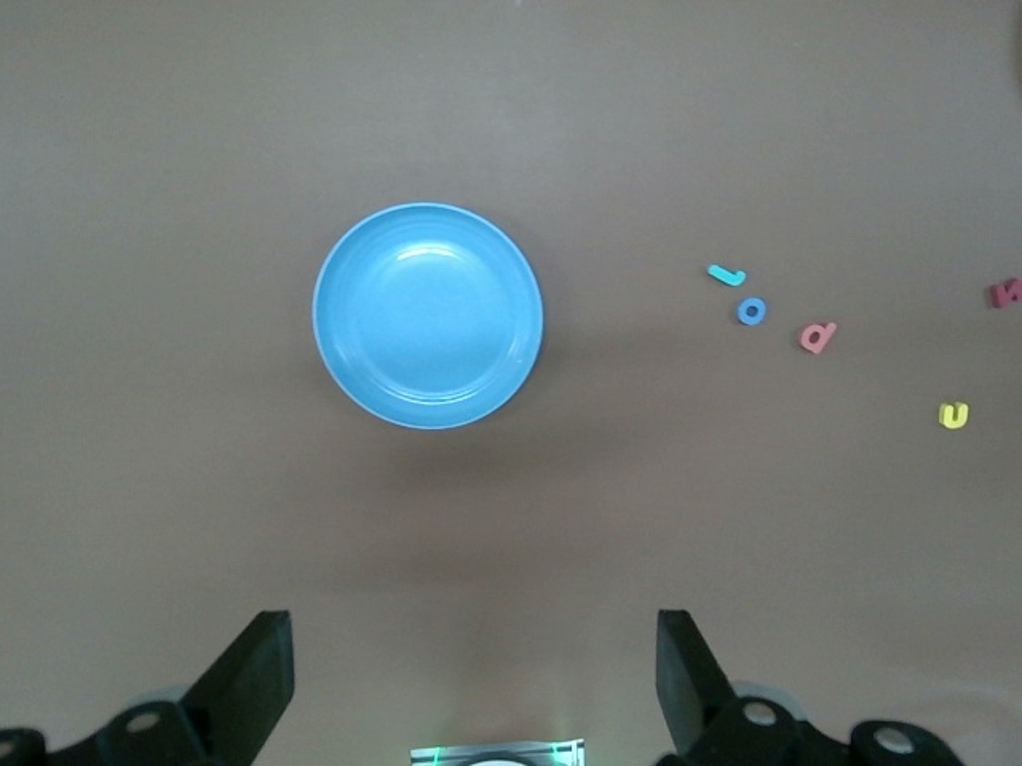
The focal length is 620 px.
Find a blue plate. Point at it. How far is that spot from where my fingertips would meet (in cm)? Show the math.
Where the fingertips would meet: pixel (477, 623), depth ≈ 16.4 cm
Blue plate: pixel (427, 307), depth ≈ 55.1 cm
Ahead = object depth - fingertip depth = 55.1 - 16.4 = 38.7 cm
Right of the fingertips ≈ -6.9 cm
Down from the fingertips ≈ -13.6 cm
Distance = √(ahead² + right² + down²) = √(38.7² + (-6.9)² + (-13.6)²) = 41.6 cm
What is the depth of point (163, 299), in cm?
54.5
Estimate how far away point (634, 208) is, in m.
0.54
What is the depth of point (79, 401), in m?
0.56
